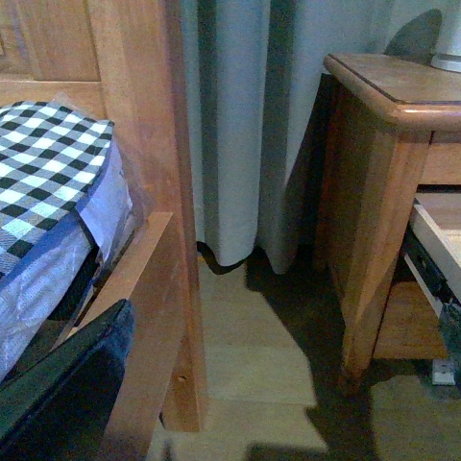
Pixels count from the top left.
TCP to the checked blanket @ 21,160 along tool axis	17 centimeters
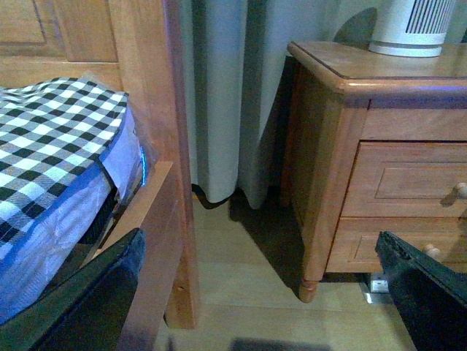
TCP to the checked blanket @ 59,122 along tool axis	17 centimeters
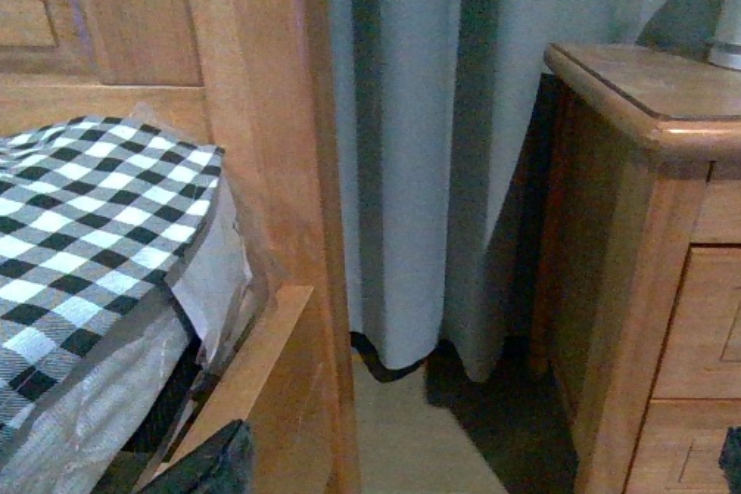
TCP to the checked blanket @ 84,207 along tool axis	18 centimeters
